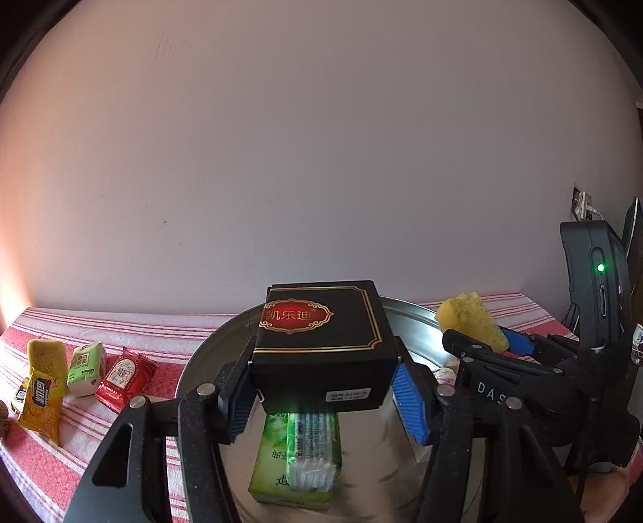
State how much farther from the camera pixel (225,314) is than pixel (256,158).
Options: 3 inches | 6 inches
3 inches
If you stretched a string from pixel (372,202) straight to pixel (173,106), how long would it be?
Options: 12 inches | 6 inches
12 inches
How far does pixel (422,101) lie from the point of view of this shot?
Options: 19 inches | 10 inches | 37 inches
10 inches
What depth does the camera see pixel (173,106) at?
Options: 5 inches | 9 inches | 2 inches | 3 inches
9 inches
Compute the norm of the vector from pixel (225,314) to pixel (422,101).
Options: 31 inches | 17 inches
17 inches
